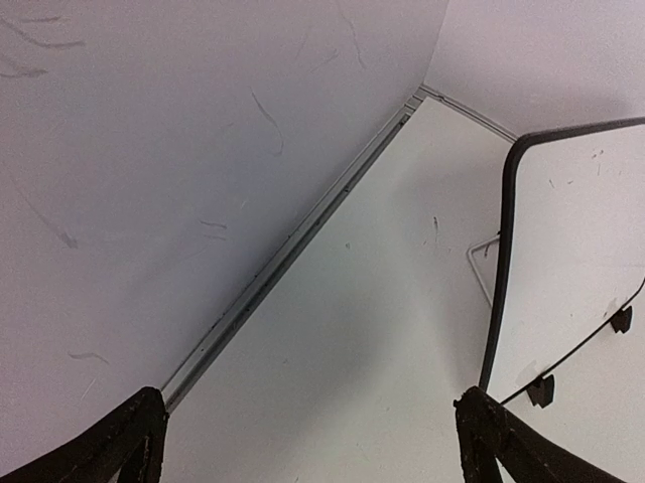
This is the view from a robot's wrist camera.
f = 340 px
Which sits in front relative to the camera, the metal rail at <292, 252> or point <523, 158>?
point <523, 158>
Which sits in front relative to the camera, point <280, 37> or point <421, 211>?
point <280, 37>
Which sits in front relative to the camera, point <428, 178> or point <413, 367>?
point <413, 367>
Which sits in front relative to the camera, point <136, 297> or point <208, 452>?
point <136, 297>
